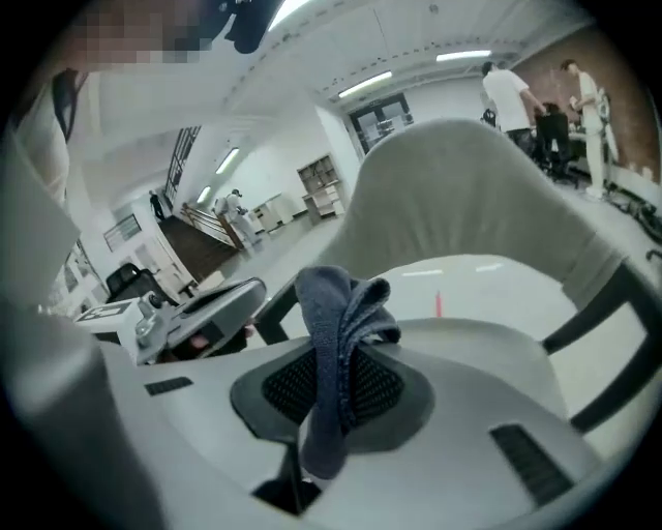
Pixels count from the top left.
Using depth, how far is the spot at pixel column 275, row 129 from the spot at pixel column 296, row 267? Answer in a sentence.
Answer: The distance from the spot at pixel column 275, row 129 to the spot at pixel column 296, row 267 is 3328 millimetres.
distance from camera to the spot at pixel column 202, row 341? Answer in a sentence.
Answer: The spot at pixel column 202, row 341 is at a depth of 106 millimetres.
Say the depth of the spot at pixel column 275, row 129. Answer in a sentence.
Answer: The range from the camera to the spot at pixel column 275, row 129 is 2831 millimetres.
From where this photo was taken, how far away is the spot at pixel column 296, row 267? Answer in a sentence.
Answer: Relative to the camera, the spot at pixel column 296, row 267 sits at a depth of 2049 millimetres.
